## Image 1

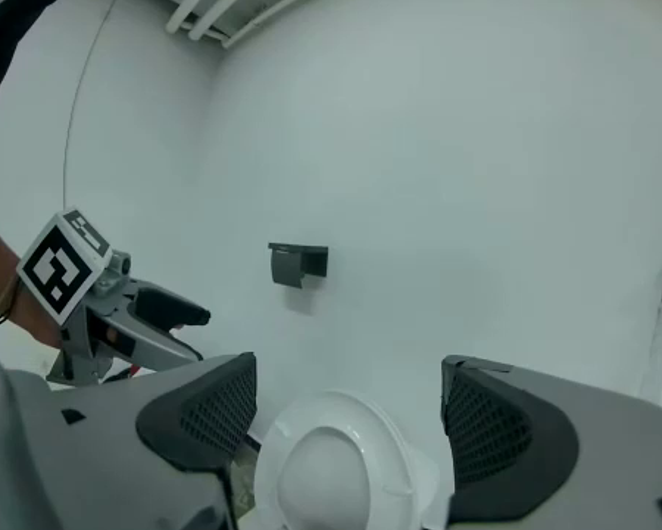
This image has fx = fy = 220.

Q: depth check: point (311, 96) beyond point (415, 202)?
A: Yes
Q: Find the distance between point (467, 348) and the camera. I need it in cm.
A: Approx. 48cm
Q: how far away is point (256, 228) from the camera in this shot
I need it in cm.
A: Approx. 92cm
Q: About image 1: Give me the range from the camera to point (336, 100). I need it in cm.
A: Approx. 69cm
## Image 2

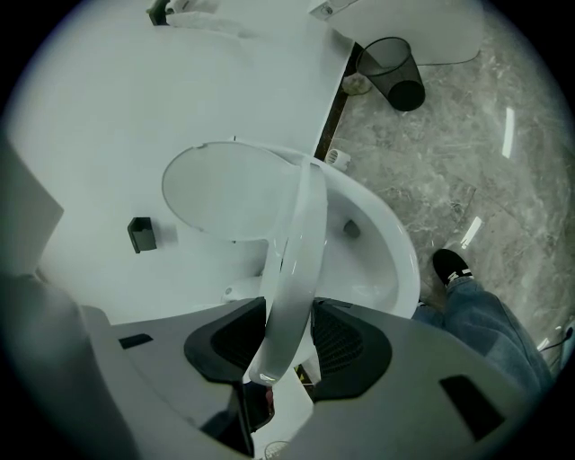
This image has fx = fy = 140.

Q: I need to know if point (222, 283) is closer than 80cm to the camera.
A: No
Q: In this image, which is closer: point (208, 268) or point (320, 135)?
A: Point (320, 135)
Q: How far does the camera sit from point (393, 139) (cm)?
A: Approx. 46cm
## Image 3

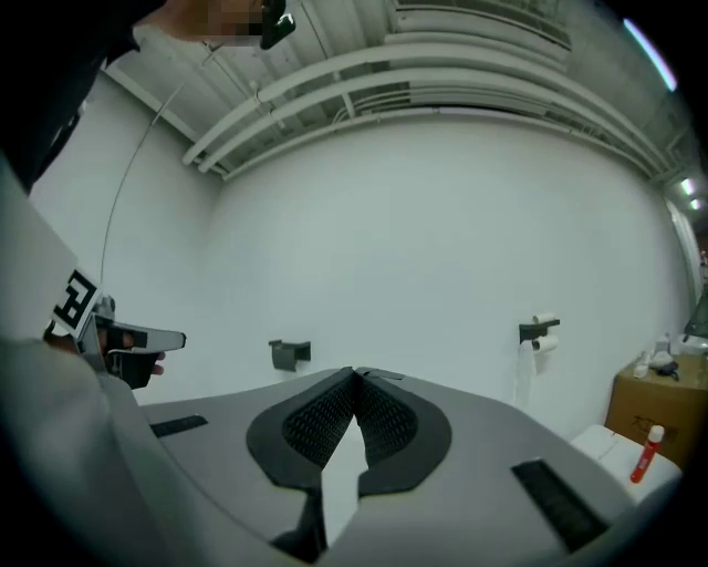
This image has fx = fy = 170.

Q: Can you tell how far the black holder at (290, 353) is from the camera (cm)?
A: Approx. 66cm
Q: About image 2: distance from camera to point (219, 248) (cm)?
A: Approx. 89cm
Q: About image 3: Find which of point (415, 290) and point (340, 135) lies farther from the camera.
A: Point (340, 135)
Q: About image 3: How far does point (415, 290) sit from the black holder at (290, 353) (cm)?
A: Approx. 60cm
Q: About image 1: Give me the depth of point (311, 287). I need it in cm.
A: Approx. 76cm
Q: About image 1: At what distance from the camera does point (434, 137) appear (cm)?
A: Approx. 51cm
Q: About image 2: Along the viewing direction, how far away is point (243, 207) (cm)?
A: Approx. 47cm
